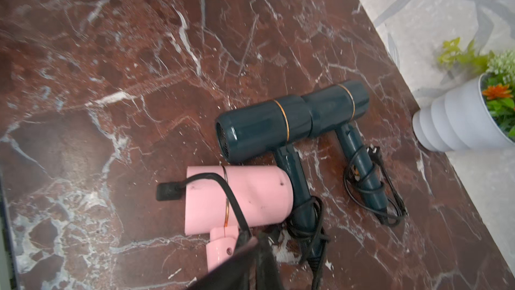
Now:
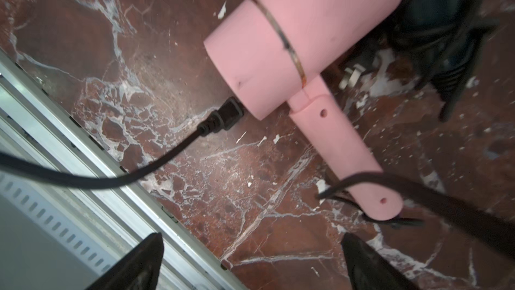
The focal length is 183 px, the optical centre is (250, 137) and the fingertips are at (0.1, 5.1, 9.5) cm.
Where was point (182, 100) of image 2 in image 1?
[138, 224]
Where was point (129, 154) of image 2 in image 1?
[42, 266]
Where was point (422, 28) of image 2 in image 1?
[300, 228]
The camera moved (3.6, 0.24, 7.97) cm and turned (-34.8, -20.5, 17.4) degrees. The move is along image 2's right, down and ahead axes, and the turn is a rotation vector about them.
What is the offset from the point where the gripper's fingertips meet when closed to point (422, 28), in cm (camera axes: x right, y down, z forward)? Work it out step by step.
Same point in image 1: (300, 228)
Lens distortion: small, but non-square pixels can throw off triangulation
Depth by eye ≈ 12.1 cm
Right of the camera ≈ 11.4 cm
Down from the camera ≈ -6.8 cm
From the fingertips = (right, down, depth) - fingertips = (11.4, -6.8, 12.1) - (0.1, 5.1, 9.5) = (11.3, -11.9, 2.6) cm
Between the fingers? no
